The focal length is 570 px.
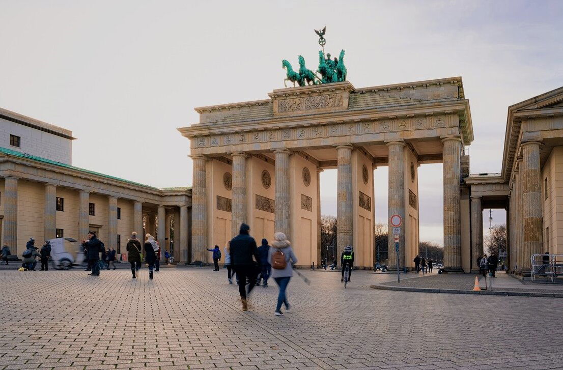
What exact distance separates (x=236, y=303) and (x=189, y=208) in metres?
47.5

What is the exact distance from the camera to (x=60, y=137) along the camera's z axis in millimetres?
61969

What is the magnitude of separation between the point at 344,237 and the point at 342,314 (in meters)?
34.7

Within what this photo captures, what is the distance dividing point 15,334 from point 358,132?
133 ft

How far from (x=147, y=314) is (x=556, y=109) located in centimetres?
2113

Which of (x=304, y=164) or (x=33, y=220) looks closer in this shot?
(x=33, y=220)

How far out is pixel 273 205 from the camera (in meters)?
58.1

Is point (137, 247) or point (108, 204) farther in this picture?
point (108, 204)

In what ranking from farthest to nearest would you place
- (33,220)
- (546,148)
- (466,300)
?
(33,220) > (546,148) > (466,300)

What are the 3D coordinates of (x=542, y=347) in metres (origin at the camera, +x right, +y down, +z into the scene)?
(3.69, 2.31, 8.12)

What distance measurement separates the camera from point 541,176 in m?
33.2

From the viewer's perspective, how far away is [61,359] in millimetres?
6707

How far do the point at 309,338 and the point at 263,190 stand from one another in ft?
155

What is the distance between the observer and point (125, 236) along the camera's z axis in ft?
187

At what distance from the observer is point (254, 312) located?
12.3m

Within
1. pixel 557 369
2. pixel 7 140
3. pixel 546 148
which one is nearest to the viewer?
pixel 557 369

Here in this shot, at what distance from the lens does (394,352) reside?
7.64 meters

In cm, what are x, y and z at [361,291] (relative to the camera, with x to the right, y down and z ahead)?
(274, 367, 1970)

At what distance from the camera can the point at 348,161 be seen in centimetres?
4769

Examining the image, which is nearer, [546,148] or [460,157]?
[546,148]

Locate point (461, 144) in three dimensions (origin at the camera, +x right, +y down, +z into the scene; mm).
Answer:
(15738, -3507, 50031)

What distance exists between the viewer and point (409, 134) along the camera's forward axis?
149ft

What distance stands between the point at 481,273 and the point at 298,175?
1964 cm
